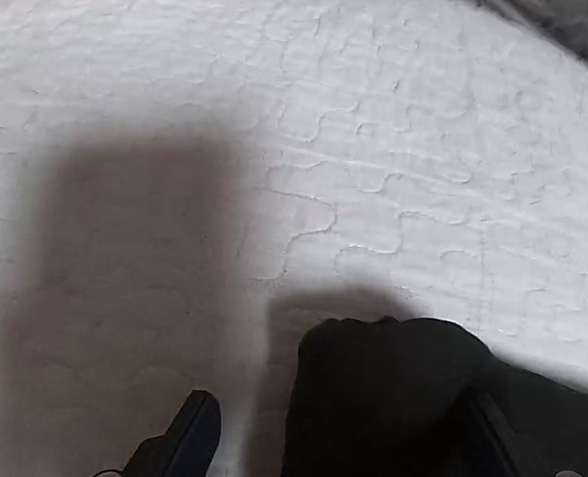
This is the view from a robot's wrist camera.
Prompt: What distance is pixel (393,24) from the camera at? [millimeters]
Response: approx. 220 mm

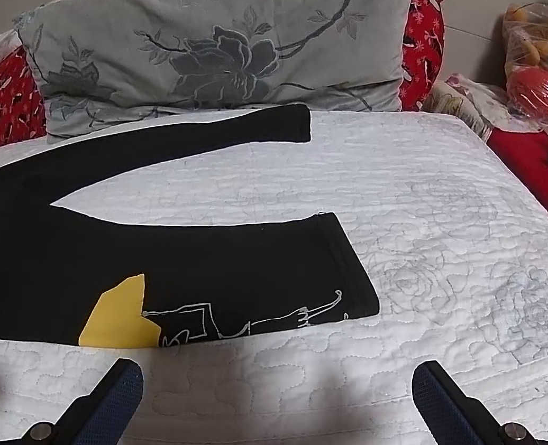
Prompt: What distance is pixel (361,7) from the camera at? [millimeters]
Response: approx. 375 mm

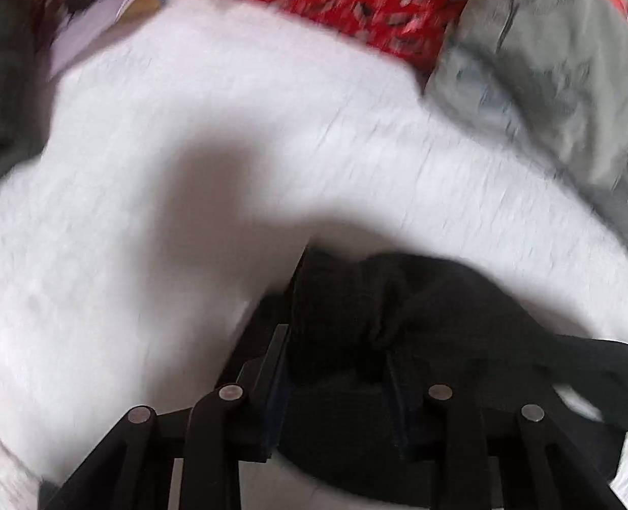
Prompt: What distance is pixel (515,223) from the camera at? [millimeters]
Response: approx. 279 mm

